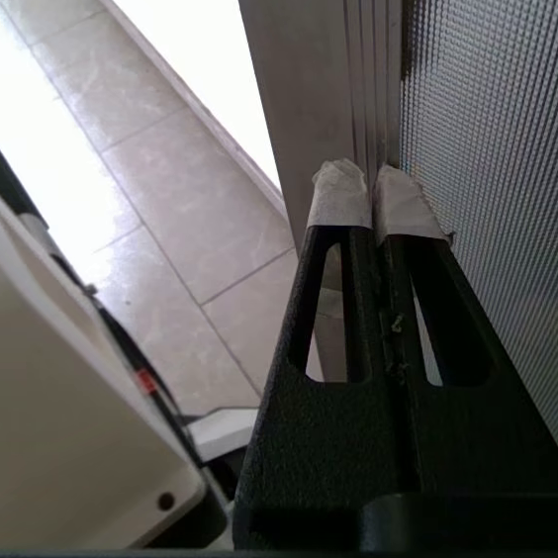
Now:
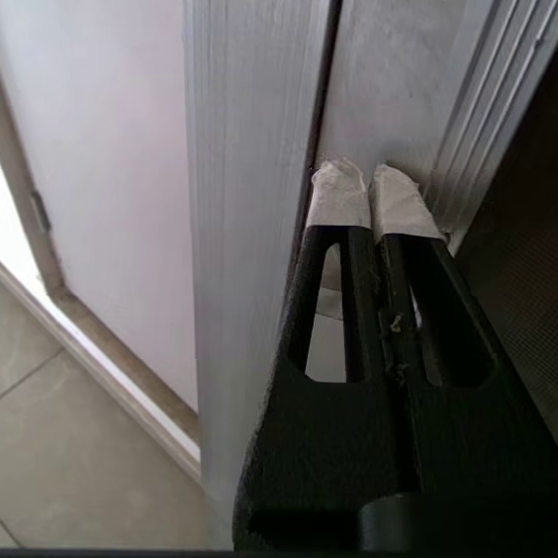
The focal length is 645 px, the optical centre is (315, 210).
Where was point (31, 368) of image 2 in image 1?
[274, 255]
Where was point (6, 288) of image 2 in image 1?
[256, 184]
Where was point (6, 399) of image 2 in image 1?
[253, 277]
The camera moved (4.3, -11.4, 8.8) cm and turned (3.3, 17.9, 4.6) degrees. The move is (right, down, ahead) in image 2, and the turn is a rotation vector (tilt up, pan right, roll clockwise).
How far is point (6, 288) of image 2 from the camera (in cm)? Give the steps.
Same point in image 1: (256, 184)
Lens distortion: small
Corrected for the turn = (256, 184) rotated by (-3.3, -17.9, -4.6) degrees = (39, 235)
Shift in y = 235 - 288 = -53 px
Pixels from centre = 235 - 210 = 25 px
Depth = (focal length * move down - pixels from centre * move ahead) / shift = (645 * (-11.4) - 25 * 8.8) / (-53) = (-7353 - 220) / (-53) = -7573 / (-53) = 142.9 cm
